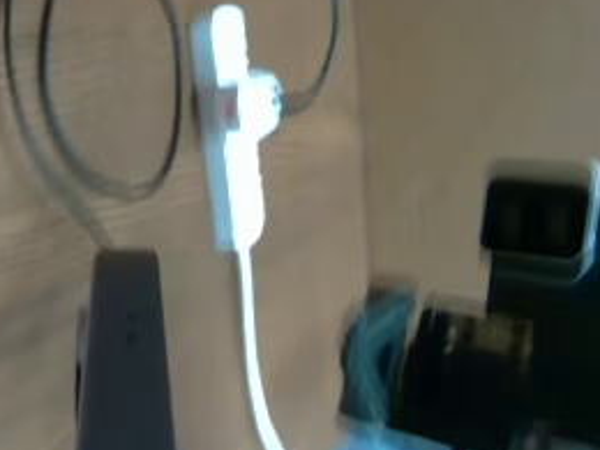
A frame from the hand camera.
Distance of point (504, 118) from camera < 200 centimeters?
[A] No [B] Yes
B

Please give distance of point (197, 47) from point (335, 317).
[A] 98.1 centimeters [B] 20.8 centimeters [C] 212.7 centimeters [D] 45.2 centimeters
D

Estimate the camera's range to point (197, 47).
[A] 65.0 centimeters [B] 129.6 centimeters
A

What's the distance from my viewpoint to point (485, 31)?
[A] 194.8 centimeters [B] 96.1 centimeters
B

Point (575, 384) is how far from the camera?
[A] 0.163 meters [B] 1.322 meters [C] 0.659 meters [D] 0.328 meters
D

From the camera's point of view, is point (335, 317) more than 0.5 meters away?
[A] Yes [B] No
A

